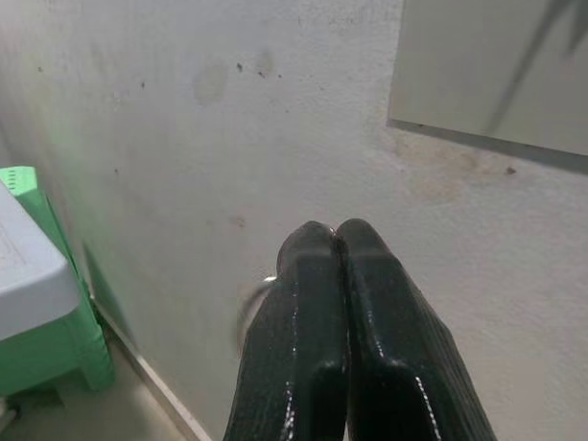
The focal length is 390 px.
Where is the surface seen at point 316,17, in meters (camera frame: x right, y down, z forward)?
(0.018, -0.165, 0.315)

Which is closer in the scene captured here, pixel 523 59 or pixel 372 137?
pixel 523 59

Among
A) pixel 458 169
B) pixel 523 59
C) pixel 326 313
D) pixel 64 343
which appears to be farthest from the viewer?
pixel 64 343

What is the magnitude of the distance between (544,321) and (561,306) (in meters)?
0.018

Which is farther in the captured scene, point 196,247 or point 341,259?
point 196,247

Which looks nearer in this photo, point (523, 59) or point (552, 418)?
point (523, 59)

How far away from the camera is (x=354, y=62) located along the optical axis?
0.302m

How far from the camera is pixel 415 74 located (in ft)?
0.884

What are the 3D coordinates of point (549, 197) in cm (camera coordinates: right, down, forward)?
(15.7, -1.4, 23.5)

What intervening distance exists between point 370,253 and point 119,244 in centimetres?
88.4

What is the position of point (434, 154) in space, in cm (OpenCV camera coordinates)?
(10.2, -4.7, 28.0)

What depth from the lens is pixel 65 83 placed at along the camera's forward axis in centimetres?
82.4

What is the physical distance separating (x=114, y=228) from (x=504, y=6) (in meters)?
0.827

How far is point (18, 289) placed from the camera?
309mm

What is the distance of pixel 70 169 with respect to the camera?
936 mm

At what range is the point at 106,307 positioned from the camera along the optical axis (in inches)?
41.77

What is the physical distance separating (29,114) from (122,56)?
25.87 inches

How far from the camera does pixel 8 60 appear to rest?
1.054 metres

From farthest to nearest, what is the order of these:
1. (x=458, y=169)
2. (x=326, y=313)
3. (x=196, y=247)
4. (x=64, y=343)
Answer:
(x=64, y=343)
(x=196, y=247)
(x=458, y=169)
(x=326, y=313)

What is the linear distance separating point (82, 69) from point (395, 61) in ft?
2.193

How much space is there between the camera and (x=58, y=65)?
32.65 inches

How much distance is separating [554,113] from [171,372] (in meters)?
0.877

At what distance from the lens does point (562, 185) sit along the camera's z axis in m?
0.228
